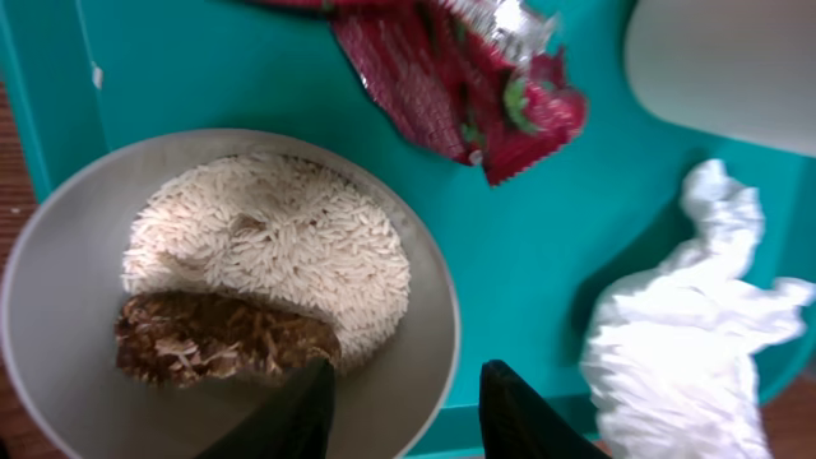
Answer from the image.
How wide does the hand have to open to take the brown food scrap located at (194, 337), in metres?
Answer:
0.026 metres
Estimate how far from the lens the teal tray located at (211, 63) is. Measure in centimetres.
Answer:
13.5 centimetres
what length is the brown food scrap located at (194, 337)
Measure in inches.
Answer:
2.8 inches
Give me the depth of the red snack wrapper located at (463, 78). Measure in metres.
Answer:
0.113 metres
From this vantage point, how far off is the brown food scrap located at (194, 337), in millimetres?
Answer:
132 millimetres
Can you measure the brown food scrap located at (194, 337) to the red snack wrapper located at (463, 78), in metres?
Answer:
0.114 metres
